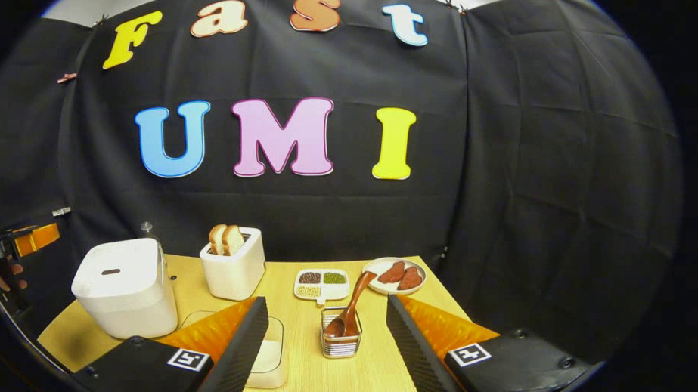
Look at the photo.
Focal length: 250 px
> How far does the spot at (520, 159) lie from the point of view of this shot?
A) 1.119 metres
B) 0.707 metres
B)
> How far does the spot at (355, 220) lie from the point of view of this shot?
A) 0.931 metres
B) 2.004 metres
A)
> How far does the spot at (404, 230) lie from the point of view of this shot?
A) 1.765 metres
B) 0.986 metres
B)
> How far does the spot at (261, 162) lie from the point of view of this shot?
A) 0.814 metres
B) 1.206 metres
A)
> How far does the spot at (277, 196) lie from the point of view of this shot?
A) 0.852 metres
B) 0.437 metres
A)
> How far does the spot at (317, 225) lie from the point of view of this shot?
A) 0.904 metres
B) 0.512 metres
A)
